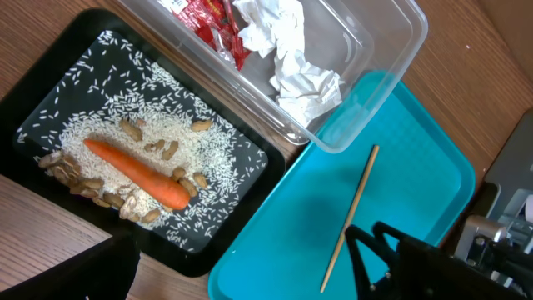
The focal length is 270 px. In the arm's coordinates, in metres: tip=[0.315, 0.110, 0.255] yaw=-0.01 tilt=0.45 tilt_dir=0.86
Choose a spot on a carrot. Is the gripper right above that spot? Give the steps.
Carrot: at (136, 170)
Going straight down, the gripper lands at: (205, 153)
Error right in the image ≈ -0.077 m
Error up in the image ≈ -0.014 m
Image right, in the arm's axes = (cos(yaw), sin(yaw)) = (cos(-0.01), sin(-0.01)) = (1.000, -0.010)
Image up, in the arm's axes = (-sin(yaw), cos(yaw)) = (0.010, 1.000)
Move = error right * image right + error up * image up = -0.077 * (1.000, -0.010) + (-0.014) * (0.010, 1.000) = (-0.077, -0.013) m
Goal = tip + move = (0.315, 0.110) + (-0.077, -0.013) = (0.238, 0.097) m
Length of the move = sqrt((-0.077)^2 + (-0.013)^2) = 0.078 m
Lined up (within 0.02 m)? 0.078 >= 0.02, so no
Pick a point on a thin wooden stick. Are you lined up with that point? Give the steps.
Thin wooden stick: at (351, 212)
Going straight down, the gripper lands at: (205, 153)
Error right in the image ≈ 0.217 m
Error up in the image ≈ -0.096 m
Image right, in the arm's axes = (cos(yaw), sin(yaw)) = (cos(-0.01), sin(-0.01)) = (1.000, -0.010)
Image up, in the arm's axes = (-sin(yaw), cos(yaw)) = (0.010, 1.000)
Move = error right * image right + error up * image up = 0.217 * (1.000, -0.010) + (-0.096) * (0.010, 1.000) = (0.216, -0.098) m
Goal = tip + move = (0.315, 0.110) + (0.216, -0.098) = (0.531, 0.012) m
Length of the move = sqrt(0.216^2 + (-0.098)^2) = 0.237 m
Lined up (within 0.02 m)? 0.237 >= 0.02, so no
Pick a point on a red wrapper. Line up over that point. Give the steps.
Red wrapper: at (211, 20)
Going straight down, the gripper lands at: (205, 153)
Error right in the image ≈ 0.007 m
Error up in the image ≈ 0.155 m
Image right, in the arm's axes = (cos(yaw), sin(yaw)) = (cos(-0.01), sin(-0.01)) = (1.000, -0.010)
Image up, in the arm's axes = (-sin(yaw), cos(yaw)) = (0.010, 1.000)
Move = error right * image right + error up * image up = 0.007 * (1.000, -0.010) + 0.155 * (0.010, 1.000) = (0.009, 0.155) m
Goal = tip + move = (0.315, 0.110) + (0.009, 0.155) = (0.324, 0.265) m
Length of the move = sqrt(0.009^2 + 0.155^2) = 0.155 m
Lined up already (within 0.02 m)? 0.155 >= 0.02, so no
